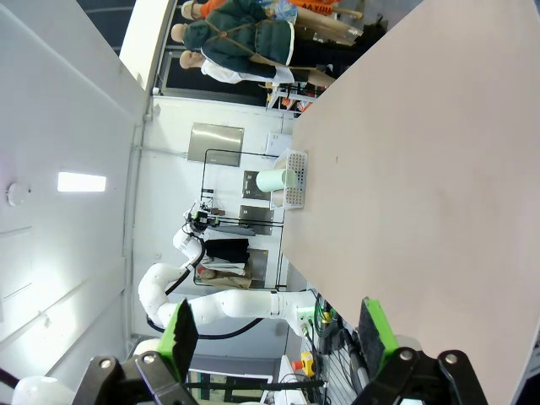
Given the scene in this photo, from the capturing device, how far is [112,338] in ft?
12.65

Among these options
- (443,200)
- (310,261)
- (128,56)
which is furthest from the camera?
(128,56)

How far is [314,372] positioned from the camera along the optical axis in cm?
106.3

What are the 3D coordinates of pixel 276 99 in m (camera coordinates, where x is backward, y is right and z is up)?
(-3.512, 0.051, 1.398)

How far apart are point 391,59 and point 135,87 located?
3833 mm

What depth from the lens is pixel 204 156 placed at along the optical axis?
14.212 ft

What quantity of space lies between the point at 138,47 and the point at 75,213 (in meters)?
2.80

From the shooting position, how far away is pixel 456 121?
0.33m

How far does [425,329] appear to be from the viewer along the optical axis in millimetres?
358

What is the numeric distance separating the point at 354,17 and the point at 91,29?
247.5cm

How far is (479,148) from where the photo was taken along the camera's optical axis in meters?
0.29

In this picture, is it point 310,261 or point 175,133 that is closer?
point 310,261

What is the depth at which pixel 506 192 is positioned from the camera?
9.87 inches

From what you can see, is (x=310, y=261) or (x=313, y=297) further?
(x=313, y=297)

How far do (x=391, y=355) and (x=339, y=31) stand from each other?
8.489 feet

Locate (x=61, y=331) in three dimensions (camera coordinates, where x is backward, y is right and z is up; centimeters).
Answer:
(-214.0, -188.8, -103.2)

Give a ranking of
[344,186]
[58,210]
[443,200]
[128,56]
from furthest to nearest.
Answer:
[128,56] → [58,210] → [344,186] → [443,200]

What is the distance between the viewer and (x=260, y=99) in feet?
14.39

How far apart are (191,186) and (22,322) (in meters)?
3.08

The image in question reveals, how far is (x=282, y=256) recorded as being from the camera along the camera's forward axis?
463.5cm

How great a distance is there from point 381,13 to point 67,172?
9.802 feet

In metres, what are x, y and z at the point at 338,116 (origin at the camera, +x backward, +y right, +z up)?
(-0.764, 0.176, 0.263)

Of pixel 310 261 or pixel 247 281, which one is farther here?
pixel 247 281
